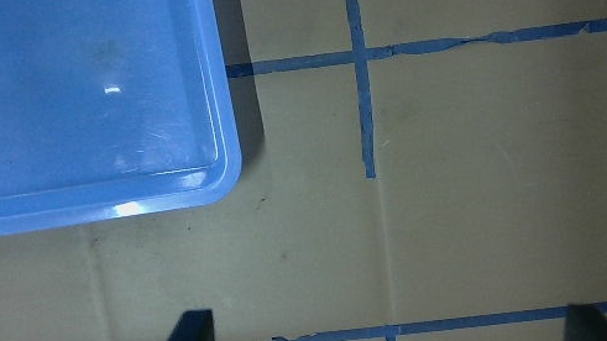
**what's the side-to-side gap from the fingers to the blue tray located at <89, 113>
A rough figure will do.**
About 9 in left, I think.

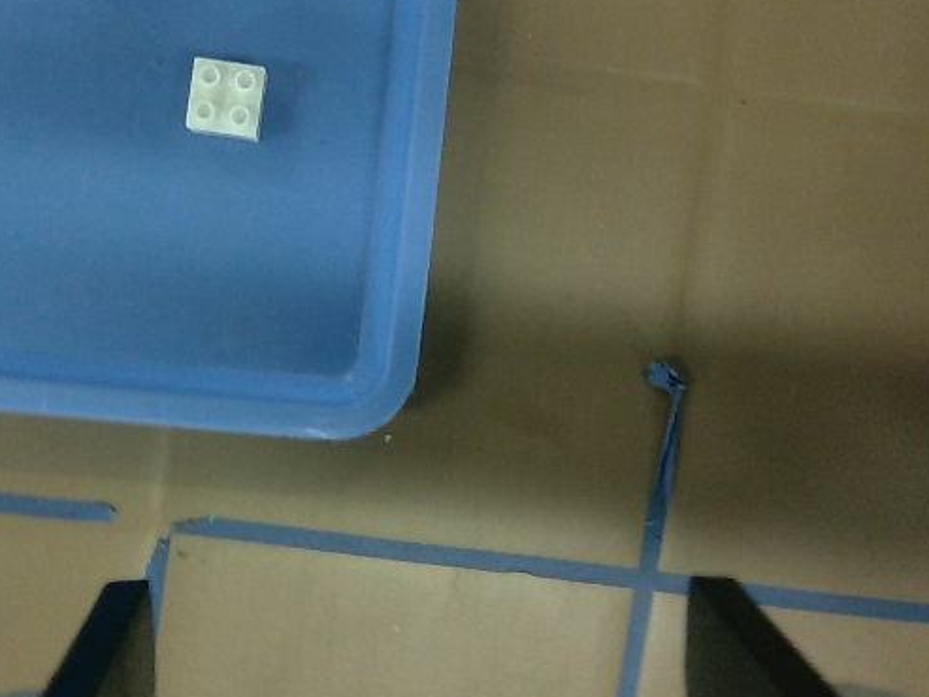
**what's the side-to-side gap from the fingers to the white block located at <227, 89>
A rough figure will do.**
About 3 in left, I think.

